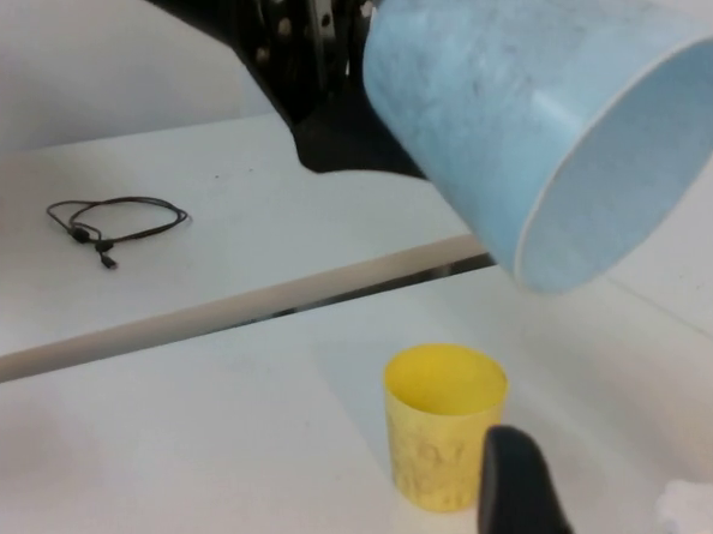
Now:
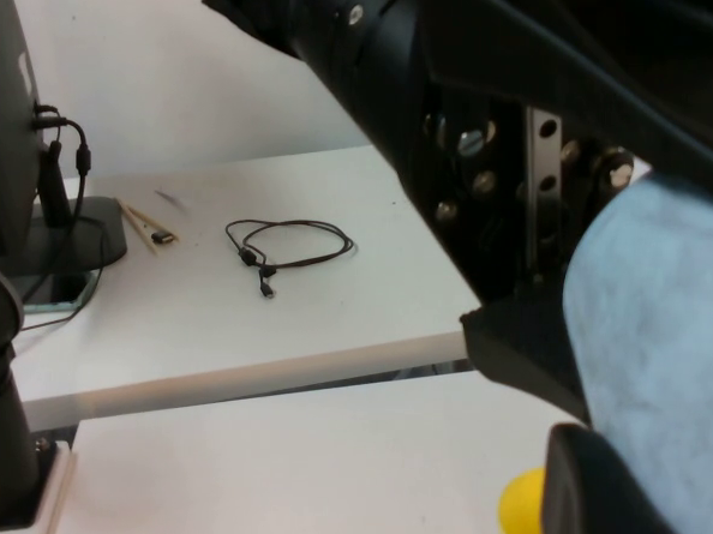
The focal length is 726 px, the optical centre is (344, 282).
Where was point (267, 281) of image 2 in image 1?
[106, 254]
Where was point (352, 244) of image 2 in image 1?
[185, 215]
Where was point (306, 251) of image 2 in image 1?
[139, 225]
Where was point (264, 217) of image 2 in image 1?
[86, 198]
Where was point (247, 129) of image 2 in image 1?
[48, 116]
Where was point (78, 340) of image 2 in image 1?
out of view
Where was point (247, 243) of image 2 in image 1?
[76, 222]
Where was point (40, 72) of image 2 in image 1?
out of view
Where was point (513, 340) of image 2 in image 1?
moved
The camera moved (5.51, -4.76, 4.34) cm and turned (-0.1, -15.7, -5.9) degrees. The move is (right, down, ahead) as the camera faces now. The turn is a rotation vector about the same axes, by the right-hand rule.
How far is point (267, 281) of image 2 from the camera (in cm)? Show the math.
In image 1: (106, 254)
Lens distortion: small
With the camera's turn undone = (106, 254) rotated by (0.1, 15.7, 5.9) degrees = (317, 241)
Parallax in x = 317 − 267 = 50 px
Pixels from centre = 317 − 344 = -27 px
Depth = (focal length × move right − pixels from centre × move ahead) / parallax = (726 × 5.51 − (-27) × 4.34) / 50 = (4000.26 − (-117.18)) / 50 = 4117.44 / 50 = 82.3 cm
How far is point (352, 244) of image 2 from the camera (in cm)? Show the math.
In image 1: (185, 215)
Lens distortion: small
With the camera's turn undone = (185, 215) rotated by (0.1, 15.7, 5.9) degrees = (394, 210)
Parallax in x = 394 − 352 = 42 px
Pixels from centre = 394 − 344 = 50 px
Depth = (focal length × move right − pixels from centre × move ahead) / parallax = (726 × 5.51 − 50 × 4.34) / 42 = (4000.26 − 217) / 42 = 3783.26 / 42 = 90.1 cm
